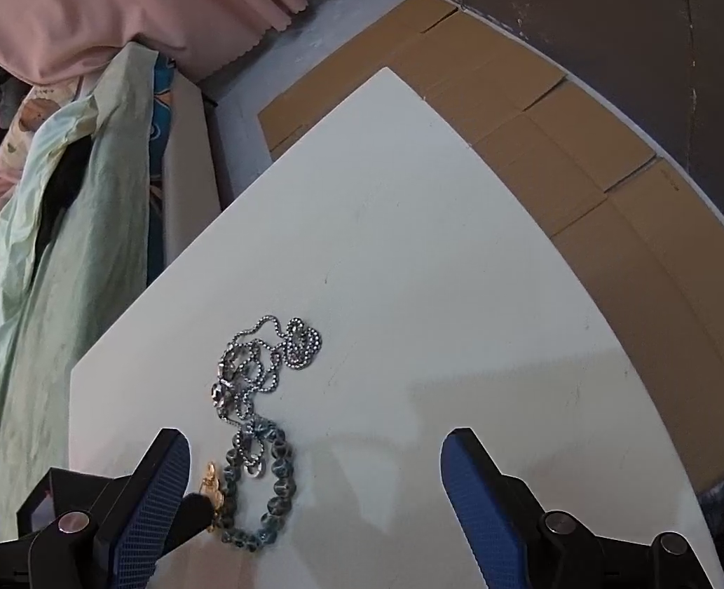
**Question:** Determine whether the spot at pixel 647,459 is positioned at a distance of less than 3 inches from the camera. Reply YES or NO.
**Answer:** NO.

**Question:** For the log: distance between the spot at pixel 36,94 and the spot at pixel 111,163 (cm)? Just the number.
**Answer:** 112.9

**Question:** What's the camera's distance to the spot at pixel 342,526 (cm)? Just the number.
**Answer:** 17.1

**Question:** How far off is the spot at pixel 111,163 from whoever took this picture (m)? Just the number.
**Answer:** 0.706

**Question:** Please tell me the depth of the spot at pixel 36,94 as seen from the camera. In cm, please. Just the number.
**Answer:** 123.7

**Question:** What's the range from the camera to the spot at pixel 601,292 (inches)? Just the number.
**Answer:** 21.5

